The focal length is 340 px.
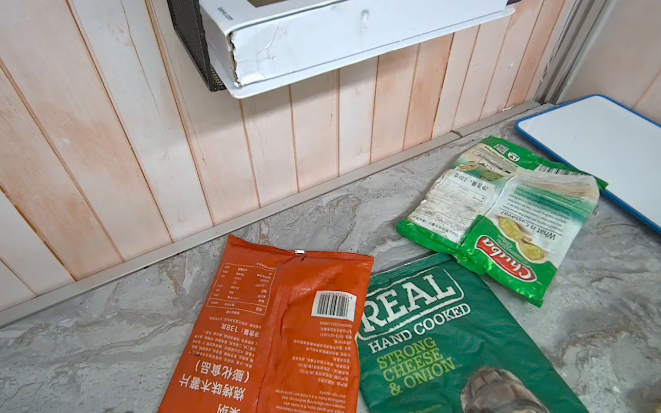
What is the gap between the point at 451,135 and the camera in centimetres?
64.0

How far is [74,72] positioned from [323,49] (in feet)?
0.818

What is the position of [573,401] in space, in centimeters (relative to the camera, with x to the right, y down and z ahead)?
(23.0, 17.5, 34.1)

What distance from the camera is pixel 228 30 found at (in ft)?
0.682

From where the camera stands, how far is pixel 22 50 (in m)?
0.288

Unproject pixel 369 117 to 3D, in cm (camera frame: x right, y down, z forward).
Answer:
(5.6, -12.6, 54.3)

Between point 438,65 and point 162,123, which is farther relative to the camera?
point 438,65

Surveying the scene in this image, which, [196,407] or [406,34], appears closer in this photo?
[406,34]

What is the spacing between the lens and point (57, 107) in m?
0.323

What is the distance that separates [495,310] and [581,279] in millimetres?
131

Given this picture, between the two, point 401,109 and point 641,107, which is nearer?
point 401,109

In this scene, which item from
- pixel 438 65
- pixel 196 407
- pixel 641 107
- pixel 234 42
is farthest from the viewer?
pixel 641 107

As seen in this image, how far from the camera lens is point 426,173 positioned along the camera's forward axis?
0.555 metres

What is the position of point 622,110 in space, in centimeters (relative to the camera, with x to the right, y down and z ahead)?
(49.9, -15.3, 65.3)

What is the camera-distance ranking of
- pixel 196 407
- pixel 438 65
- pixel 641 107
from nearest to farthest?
1. pixel 196 407
2. pixel 438 65
3. pixel 641 107

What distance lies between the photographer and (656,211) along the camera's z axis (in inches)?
19.79

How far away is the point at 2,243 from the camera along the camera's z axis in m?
0.360

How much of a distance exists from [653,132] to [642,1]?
0.622 feet

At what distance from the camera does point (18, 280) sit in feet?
1.280

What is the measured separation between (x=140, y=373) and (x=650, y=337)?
0.550 m

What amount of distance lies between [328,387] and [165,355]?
7.22 inches

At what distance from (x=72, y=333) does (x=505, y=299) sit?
507mm

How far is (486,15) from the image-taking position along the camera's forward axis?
1.034ft
